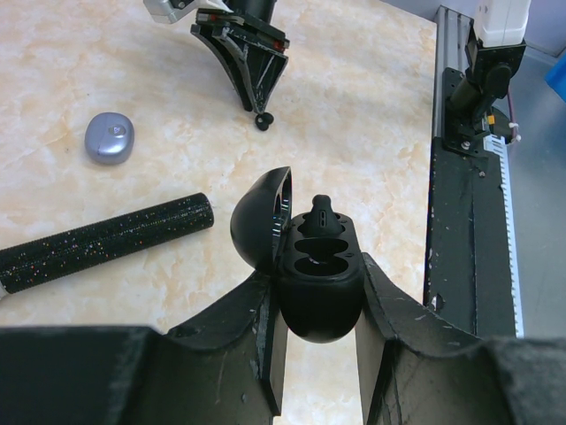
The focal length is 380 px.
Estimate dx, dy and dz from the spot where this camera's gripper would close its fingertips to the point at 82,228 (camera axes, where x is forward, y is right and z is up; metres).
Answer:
(0.222, -0.198, 0.004)

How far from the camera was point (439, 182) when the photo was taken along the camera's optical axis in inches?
20.92

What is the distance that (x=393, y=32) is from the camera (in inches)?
27.57

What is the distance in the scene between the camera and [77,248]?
0.358 metres

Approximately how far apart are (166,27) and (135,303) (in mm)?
413

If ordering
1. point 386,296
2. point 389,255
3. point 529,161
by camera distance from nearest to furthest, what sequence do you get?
point 386,296 → point 389,255 → point 529,161

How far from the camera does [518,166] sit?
58.0 cm

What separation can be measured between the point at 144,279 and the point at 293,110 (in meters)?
0.303

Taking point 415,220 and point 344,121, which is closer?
point 415,220

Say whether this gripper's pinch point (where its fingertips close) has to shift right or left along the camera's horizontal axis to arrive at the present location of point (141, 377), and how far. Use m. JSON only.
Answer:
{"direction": "left", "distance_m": 0.027}

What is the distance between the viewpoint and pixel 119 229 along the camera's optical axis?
1.223ft

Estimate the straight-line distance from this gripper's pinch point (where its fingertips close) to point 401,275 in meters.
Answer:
0.331

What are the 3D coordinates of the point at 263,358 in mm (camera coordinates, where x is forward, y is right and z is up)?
(79, -4, -30)

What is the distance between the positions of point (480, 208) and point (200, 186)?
38.3 centimetres

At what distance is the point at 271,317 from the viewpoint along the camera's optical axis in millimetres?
85

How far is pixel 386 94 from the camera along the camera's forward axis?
1.994ft

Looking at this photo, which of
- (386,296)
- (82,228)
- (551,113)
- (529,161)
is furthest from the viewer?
(551,113)

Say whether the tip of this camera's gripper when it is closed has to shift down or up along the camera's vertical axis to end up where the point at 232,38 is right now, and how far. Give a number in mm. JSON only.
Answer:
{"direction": "up", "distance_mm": 212}

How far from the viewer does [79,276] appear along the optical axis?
38.3 centimetres

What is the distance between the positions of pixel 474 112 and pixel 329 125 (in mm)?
238

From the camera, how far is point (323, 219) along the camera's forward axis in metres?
0.127

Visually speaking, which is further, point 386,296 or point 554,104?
point 554,104

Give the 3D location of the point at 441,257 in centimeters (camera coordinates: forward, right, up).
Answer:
(47.1, 20.3, -5.7)

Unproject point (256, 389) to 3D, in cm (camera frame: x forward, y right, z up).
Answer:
(7.0, -0.5, -3.2)

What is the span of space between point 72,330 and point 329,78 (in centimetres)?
61.0

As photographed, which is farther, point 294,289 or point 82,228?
point 82,228

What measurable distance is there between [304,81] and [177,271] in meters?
0.347
